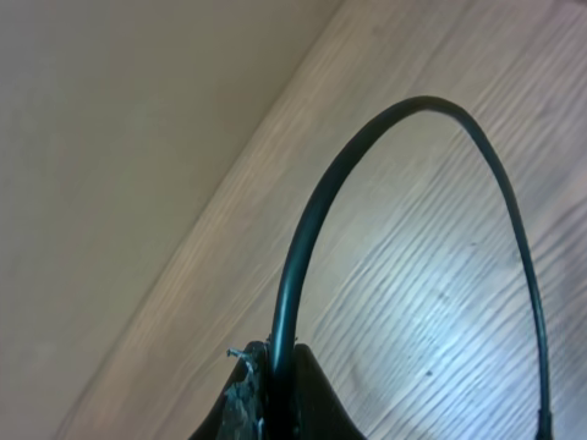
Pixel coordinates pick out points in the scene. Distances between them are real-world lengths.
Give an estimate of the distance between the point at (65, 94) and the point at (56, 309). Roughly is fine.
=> about 30 centimetres
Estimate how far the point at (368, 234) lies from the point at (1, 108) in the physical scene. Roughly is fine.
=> about 40 centimetres
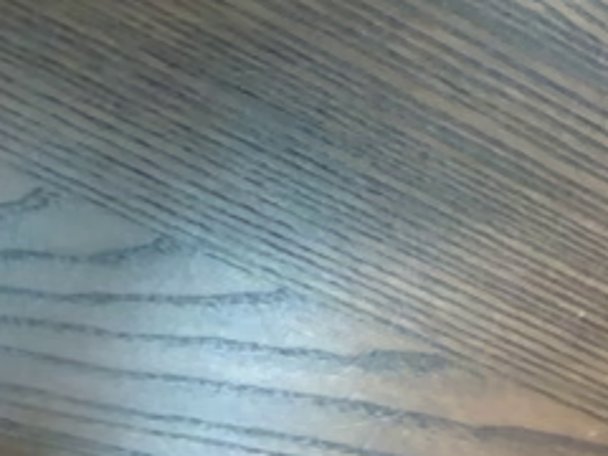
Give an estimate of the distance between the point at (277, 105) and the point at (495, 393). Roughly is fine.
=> about 10 centimetres
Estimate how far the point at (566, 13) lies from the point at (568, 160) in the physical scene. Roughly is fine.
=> about 4 centimetres
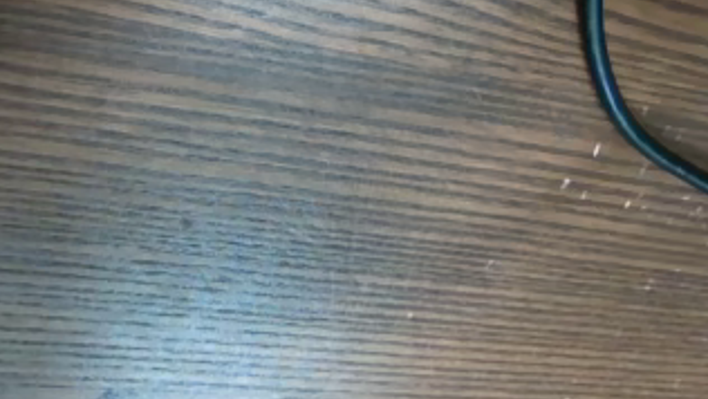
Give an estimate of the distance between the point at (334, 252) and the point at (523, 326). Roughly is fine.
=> about 6 centimetres
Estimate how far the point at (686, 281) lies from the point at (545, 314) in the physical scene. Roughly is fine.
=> about 4 centimetres
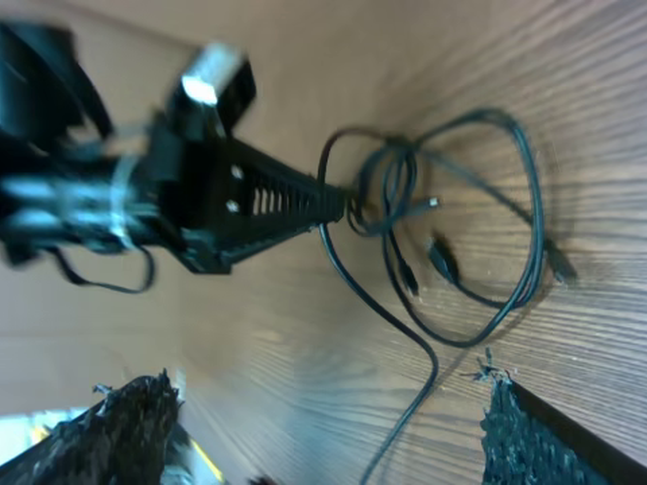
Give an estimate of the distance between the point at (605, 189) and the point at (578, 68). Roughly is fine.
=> about 8 centimetres
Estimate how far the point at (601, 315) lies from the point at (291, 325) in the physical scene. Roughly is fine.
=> about 37 centimetres
